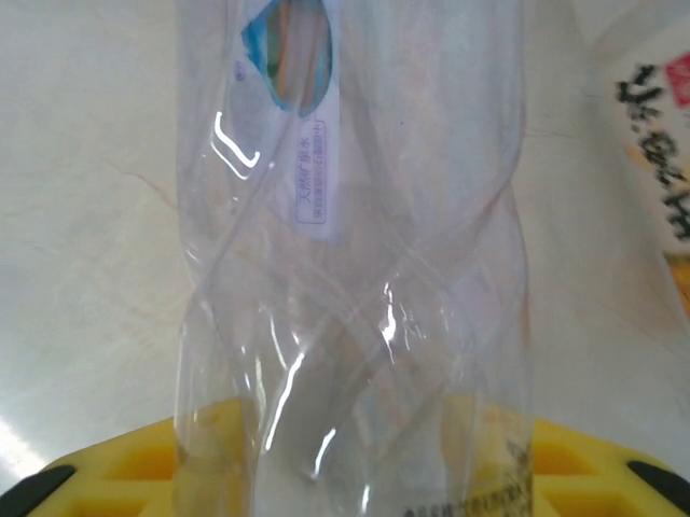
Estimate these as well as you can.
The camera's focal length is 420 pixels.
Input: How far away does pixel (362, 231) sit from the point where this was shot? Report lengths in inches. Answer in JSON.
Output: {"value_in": 5.1}
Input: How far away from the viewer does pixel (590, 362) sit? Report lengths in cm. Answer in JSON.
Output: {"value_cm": 13.0}
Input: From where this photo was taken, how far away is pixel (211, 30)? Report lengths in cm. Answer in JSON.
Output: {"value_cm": 13.0}
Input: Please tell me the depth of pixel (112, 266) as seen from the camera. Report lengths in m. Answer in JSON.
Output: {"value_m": 0.121}
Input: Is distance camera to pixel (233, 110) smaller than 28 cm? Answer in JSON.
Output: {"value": true}
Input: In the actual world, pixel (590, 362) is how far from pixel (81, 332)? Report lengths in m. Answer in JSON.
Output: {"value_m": 0.151}
